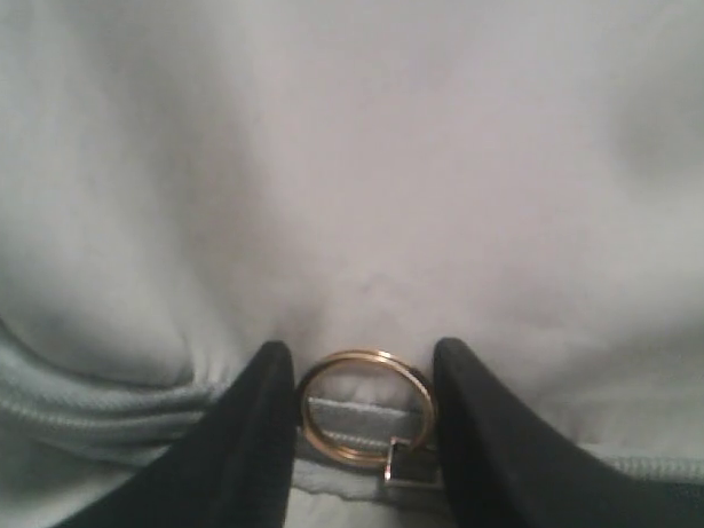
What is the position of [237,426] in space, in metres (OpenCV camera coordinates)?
(-0.017, 0.024, 0.085)

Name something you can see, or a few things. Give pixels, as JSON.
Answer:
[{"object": "gold zipper pull ring", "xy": [366, 404]}]

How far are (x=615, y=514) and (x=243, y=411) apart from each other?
5.2cm

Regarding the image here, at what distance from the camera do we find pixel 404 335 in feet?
0.407

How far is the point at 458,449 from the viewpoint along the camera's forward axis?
0.256 ft

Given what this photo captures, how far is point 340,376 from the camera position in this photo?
117 millimetres

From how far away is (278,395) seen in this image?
9.6 centimetres

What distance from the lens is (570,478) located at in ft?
0.228

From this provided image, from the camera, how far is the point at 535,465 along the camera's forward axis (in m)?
0.072

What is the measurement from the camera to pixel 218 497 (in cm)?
6.9

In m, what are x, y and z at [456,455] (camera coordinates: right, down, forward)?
(0.014, 0.025, 0.077)

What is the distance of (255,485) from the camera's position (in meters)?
0.071
